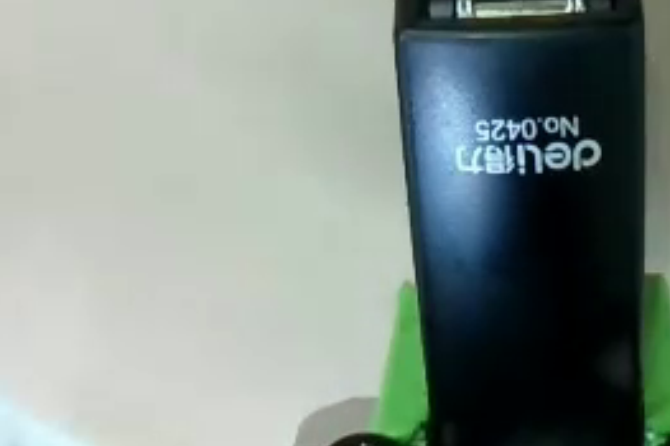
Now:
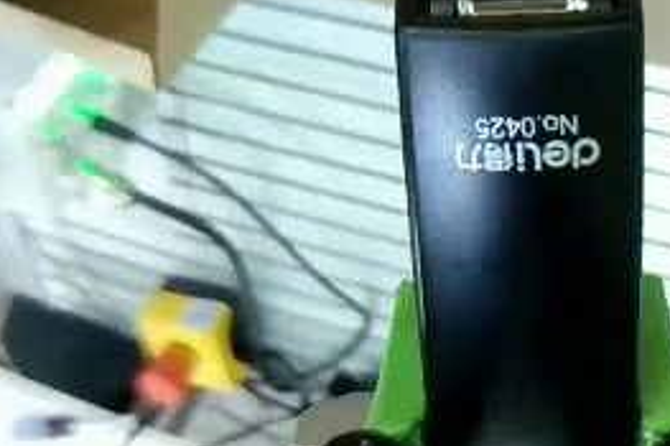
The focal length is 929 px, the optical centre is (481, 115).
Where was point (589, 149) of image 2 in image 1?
moved
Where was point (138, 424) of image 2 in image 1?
out of view
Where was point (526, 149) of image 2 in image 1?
moved
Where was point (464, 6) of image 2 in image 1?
moved
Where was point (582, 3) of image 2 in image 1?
moved
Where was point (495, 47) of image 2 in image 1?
moved
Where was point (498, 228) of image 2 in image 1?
moved
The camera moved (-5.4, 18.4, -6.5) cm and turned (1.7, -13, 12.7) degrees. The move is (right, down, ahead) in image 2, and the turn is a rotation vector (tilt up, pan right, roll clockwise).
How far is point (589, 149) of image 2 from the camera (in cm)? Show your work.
In image 1: it moved, so can't triangulate
Depth by eye ≈ 10.9 cm
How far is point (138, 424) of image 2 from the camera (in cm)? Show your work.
In image 1: out of view, so can't triangulate
Depth by eye ≈ 76.5 cm
